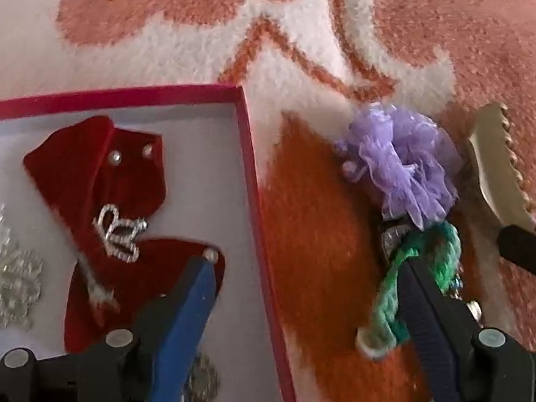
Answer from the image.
The physical width of the lilac scrunchie located at 409,159 comes out to 3 inches.
The camera sees the red velvet bow located at 90,164 at a depth of 6 inches.
